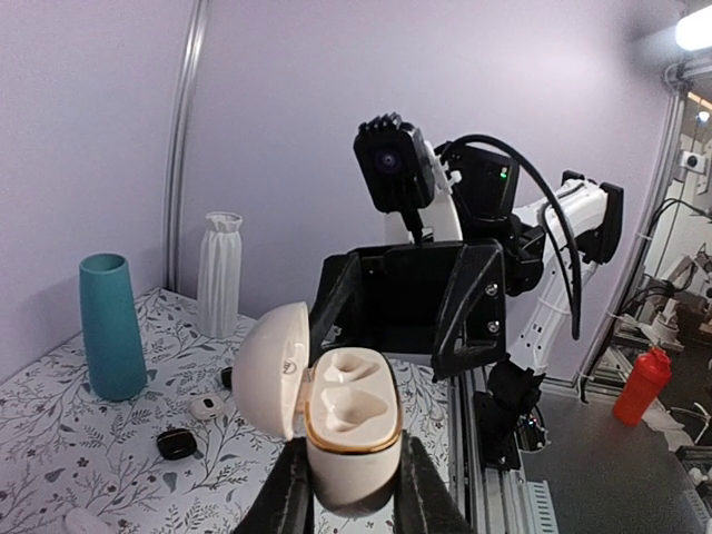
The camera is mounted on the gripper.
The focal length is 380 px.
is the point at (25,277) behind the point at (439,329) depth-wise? Yes.
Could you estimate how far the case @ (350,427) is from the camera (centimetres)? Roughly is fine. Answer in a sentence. The camera is 8 centimeters from the case @ (350,427).
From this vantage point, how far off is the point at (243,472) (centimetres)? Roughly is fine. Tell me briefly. Looks like 43 centimeters.
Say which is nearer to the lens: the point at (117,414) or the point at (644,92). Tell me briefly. Going with the point at (117,414).
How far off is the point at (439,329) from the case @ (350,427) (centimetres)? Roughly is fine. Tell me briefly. Looks like 9 centimeters.
